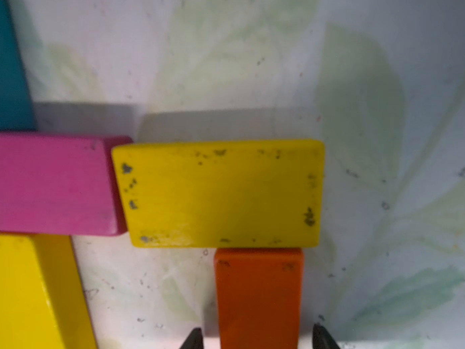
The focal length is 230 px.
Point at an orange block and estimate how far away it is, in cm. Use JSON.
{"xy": [258, 306], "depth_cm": 7.6}
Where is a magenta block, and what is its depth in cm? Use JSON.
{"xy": [22, 184], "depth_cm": 6.7}
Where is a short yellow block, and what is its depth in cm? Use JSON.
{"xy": [220, 193], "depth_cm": 6.5}
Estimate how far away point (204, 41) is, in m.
0.066
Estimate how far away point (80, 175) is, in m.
0.065
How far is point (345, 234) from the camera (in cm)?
8.3
